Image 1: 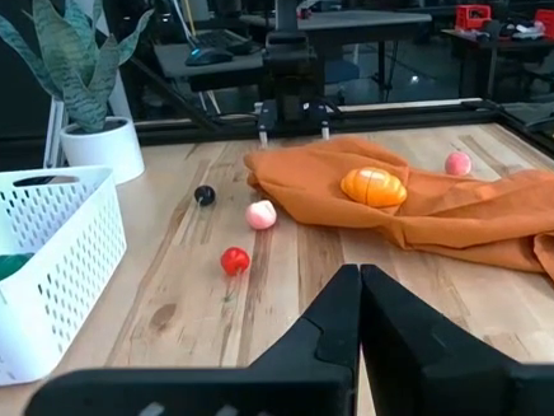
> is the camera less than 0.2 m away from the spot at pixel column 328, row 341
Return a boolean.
true
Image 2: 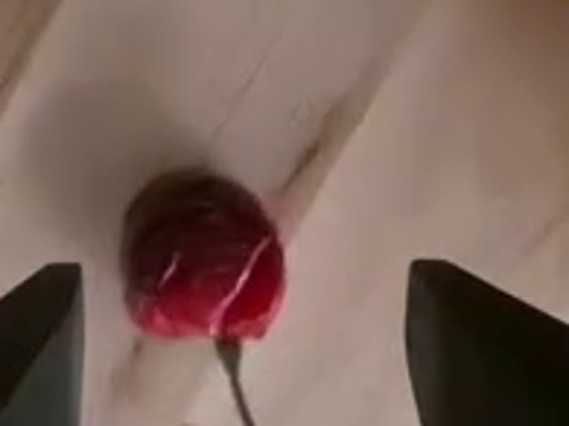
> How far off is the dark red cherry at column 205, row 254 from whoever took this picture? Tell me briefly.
Roughly 0.121 m.
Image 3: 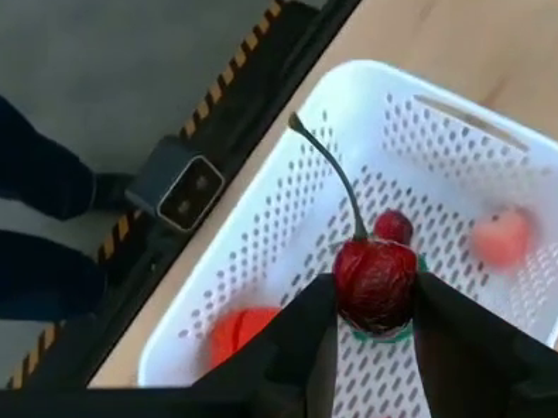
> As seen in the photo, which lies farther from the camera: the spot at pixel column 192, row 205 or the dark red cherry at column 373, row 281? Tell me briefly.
I think the spot at pixel column 192, row 205.
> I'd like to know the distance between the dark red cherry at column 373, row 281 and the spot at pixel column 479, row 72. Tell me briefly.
About 0.269 m.
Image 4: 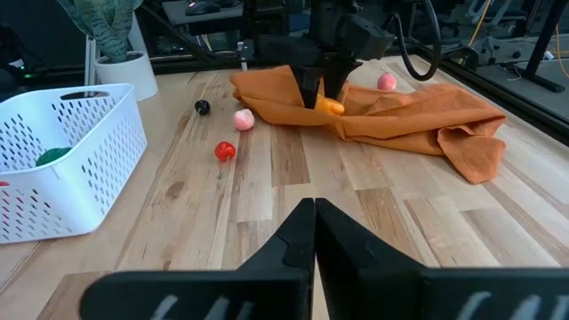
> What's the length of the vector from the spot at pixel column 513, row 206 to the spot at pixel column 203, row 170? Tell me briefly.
That's roughly 0.335 m.
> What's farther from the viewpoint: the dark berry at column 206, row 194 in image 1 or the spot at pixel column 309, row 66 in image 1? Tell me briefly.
The spot at pixel column 309, row 66 in image 1 is deeper.
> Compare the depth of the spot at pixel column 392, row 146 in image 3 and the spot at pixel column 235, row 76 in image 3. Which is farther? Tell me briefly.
The more distant is the spot at pixel column 235, row 76 in image 3.
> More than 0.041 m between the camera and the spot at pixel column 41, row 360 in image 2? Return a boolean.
true
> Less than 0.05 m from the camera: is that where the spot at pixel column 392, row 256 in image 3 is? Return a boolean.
false
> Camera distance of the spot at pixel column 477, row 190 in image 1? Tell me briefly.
0.406 m or so.
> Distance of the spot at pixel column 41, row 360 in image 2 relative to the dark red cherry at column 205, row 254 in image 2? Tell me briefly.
Approximately 0.042 m.
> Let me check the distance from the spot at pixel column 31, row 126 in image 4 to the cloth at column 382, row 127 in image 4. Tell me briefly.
Roughly 0.451 m.
